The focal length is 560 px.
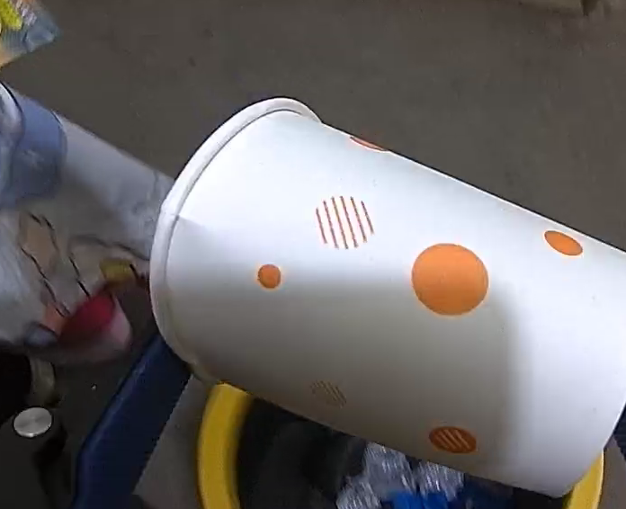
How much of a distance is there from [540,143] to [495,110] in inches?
3.80

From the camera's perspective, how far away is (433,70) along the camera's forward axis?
88.9 cm

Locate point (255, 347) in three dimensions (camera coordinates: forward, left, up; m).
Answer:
(0.097, 0.010, -0.017)

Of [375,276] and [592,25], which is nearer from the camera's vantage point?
[375,276]

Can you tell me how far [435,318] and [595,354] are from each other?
0.028 meters

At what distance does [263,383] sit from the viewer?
3.98 inches

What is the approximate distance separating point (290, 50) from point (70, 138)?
64.6 centimetres

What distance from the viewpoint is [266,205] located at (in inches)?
3.81

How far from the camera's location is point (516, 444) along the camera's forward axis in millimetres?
87

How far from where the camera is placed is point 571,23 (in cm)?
87.3

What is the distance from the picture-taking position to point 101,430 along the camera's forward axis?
0.289ft

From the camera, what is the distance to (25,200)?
1.366 ft

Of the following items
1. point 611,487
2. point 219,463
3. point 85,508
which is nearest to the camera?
point 85,508

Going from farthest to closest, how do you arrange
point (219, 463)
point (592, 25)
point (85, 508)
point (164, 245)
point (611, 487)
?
1. point (592, 25)
2. point (611, 487)
3. point (219, 463)
4. point (164, 245)
5. point (85, 508)

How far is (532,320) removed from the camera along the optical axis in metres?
0.085

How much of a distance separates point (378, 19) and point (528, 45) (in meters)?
0.297

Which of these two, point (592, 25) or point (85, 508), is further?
point (592, 25)

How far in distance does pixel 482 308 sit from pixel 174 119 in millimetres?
967

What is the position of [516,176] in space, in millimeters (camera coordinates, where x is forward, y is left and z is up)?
(746, -290, 107)

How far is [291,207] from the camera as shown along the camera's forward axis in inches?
3.79

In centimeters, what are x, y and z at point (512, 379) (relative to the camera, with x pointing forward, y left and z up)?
(8.5, -3.2, -2.1)

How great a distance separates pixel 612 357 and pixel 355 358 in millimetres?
43

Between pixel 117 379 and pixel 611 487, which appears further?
pixel 611 487
